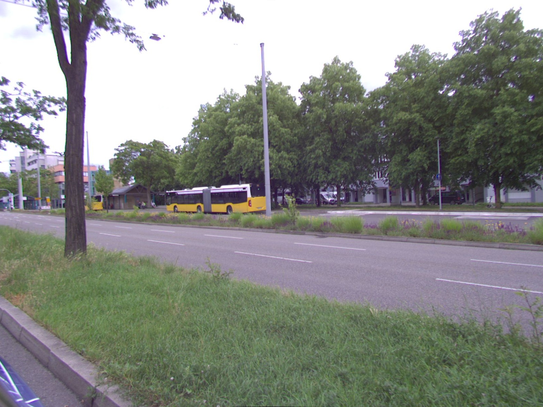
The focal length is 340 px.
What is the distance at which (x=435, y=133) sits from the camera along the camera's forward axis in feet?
95.3

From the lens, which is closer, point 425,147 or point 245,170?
point 425,147

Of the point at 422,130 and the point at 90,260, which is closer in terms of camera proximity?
the point at 90,260

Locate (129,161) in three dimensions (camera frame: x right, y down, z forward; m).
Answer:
(-27.81, -7.91, 66.67)

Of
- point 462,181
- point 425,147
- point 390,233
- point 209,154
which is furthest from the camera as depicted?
point 209,154

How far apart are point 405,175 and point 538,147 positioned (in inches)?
377

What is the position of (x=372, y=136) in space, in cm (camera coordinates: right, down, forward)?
(996, -645, 3335)

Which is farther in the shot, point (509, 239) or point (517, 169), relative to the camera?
point (517, 169)

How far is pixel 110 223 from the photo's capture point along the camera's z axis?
34694 millimetres

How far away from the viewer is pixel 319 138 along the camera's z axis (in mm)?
36728

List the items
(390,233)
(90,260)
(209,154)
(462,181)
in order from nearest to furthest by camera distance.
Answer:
(90,260) → (390,233) → (462,181) → (209,154)

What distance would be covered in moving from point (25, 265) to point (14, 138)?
735 inches

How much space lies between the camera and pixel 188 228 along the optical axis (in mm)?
23909

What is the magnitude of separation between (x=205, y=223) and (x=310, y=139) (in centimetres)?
1724

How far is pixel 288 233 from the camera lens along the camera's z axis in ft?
57.6

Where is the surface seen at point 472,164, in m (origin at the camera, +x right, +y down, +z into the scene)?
(16.35, -3.11, 27.42)

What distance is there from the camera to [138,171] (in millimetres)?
59160

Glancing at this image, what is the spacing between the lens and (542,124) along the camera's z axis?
23.0m

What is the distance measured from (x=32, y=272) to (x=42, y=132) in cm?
2197

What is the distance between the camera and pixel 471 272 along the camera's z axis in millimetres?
7389

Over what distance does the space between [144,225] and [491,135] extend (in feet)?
92.0

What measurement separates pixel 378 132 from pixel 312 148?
716cm

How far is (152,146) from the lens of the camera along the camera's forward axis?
5978cm
